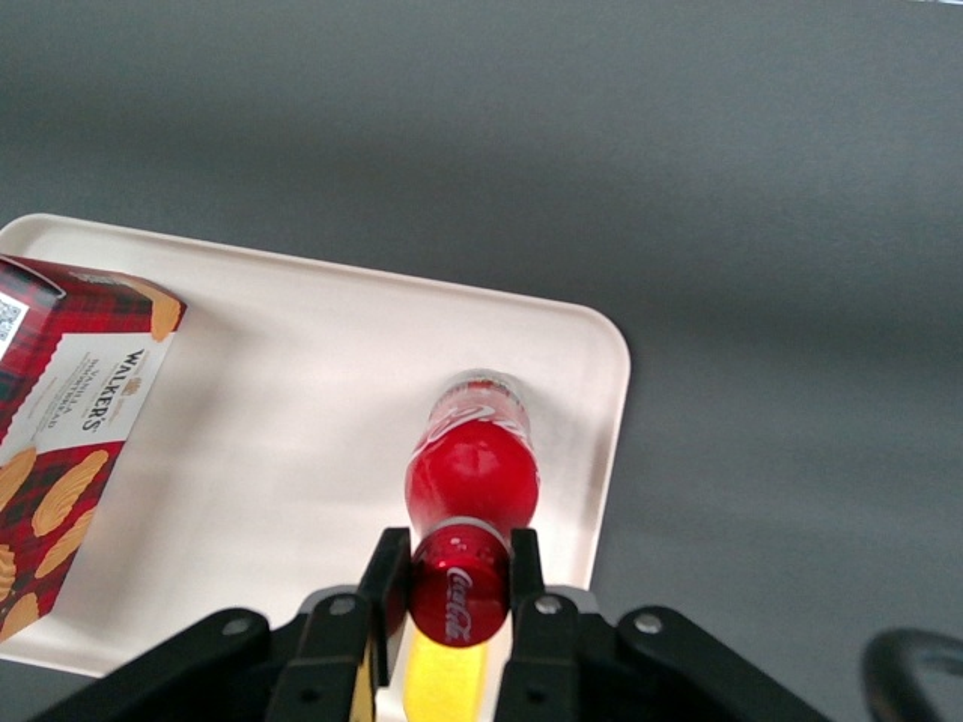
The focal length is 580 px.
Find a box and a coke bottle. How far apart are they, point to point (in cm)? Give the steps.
Box: pixel (68, 453), depth ≈ 31.3 cm
Coke bottle: pixel (470, 485), depth ≈ 18.6 cm
Difference across the image ≈ 22.4 cm
Depth difference = 31.3 - 18.6 = 12.7 cm
Total distance = sqrt(difference across the image^2 + depth difference^2) = sqrt(22.4^2 + 12.7^2) = 25.7 cm
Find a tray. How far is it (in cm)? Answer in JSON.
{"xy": [303, 423], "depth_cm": 34.7}
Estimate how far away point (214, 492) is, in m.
0.351
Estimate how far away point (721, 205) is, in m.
0.331
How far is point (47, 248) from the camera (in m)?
0.349
